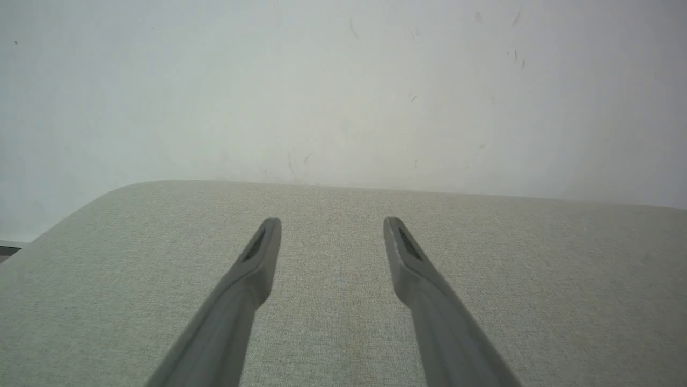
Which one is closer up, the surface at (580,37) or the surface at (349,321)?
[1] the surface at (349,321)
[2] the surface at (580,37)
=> [1]
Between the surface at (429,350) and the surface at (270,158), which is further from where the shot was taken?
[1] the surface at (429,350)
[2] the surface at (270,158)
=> [2]
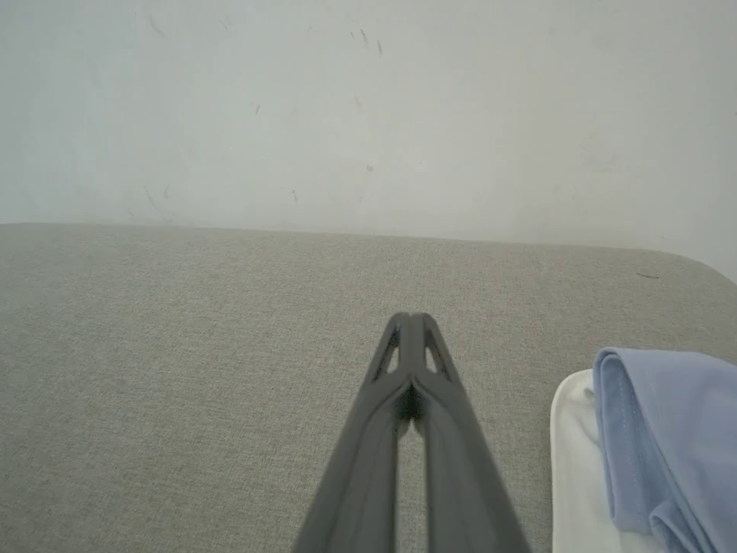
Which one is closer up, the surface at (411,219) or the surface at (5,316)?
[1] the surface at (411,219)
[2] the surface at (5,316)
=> [2]
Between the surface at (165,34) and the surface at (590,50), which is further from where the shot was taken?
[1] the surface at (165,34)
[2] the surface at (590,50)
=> [1]
